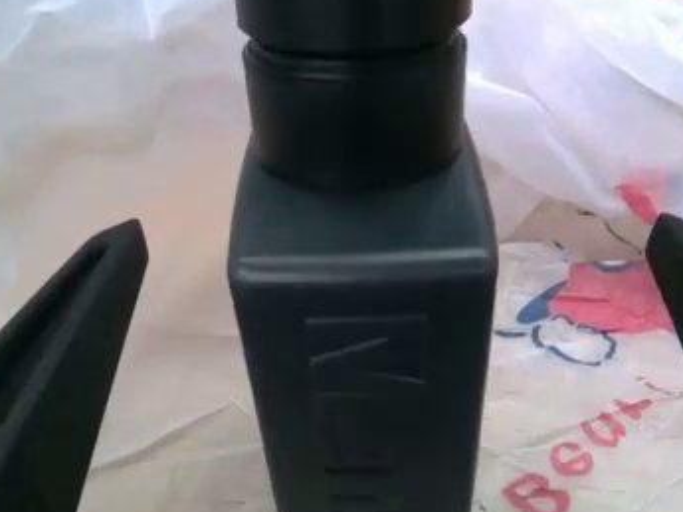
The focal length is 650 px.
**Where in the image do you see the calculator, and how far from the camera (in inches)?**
Can't see any calculator

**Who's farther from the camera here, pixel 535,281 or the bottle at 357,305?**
Pixel 535,281

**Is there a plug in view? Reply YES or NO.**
NO

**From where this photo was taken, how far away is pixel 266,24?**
3 inches

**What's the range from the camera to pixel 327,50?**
3 inches

